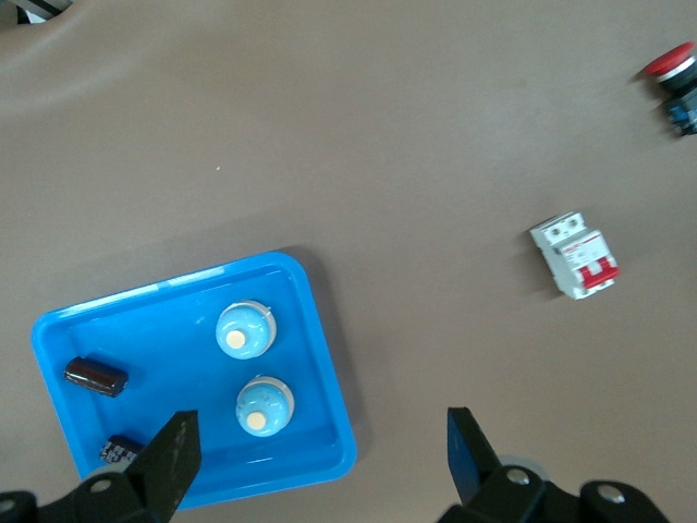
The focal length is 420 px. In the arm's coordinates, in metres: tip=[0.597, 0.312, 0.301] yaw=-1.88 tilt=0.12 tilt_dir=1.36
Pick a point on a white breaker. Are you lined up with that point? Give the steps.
White breaker: at (582, 262)
Spot straight below the gripper: (371, 282)
Gap right in the picture ≈ 0.193 m
Gap up in the picture ≈ 0.030 m
Picture right, in the arm's axes = (cos(yaw), sin(yaw)) = (cos(-1.88), sin(-1.88)) = (-0.304, -0.953)
Picture up, in the arm's axes = (-sin(yaw), cos(yaw)) = (0.953, -0.304)
Move = gap right × picture right + gap up × picture up = 0.193 × (-0.304, -0.953) + 0.030 × (0.953, -0.304) = (-0.030, -0.193) m
Goal = tip + move = (0.597, 0.312) + (-0.030, -0.193) = (0.567, 0.119) m
Distance to move = √((-0.030)² + (-0.193)²) = 0.195 m
Lined up (within 0.02 m)? 0.195 ≥ 0.02, so no
